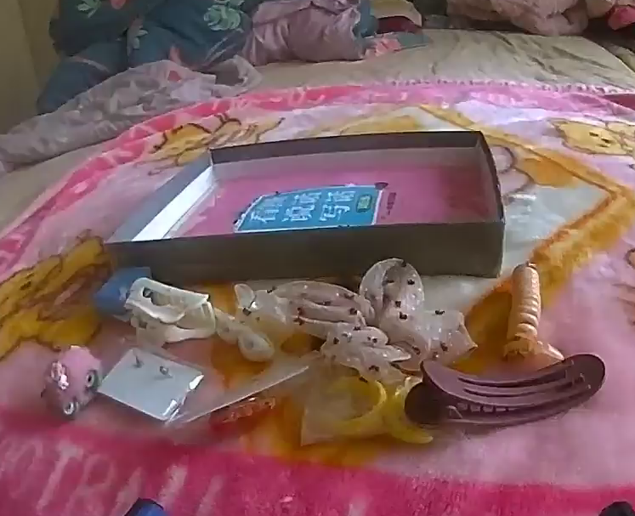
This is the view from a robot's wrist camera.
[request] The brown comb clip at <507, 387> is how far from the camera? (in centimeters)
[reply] Approximately 25.0 centimeters.
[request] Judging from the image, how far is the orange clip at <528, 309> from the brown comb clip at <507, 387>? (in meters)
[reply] Approximately 0.055 meters.
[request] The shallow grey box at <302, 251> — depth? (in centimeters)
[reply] Approximately 36.4 centimeters.
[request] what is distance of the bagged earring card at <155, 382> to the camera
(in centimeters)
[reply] Approximately 29.9 centimeters.
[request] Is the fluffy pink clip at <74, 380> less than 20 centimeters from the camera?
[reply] No.
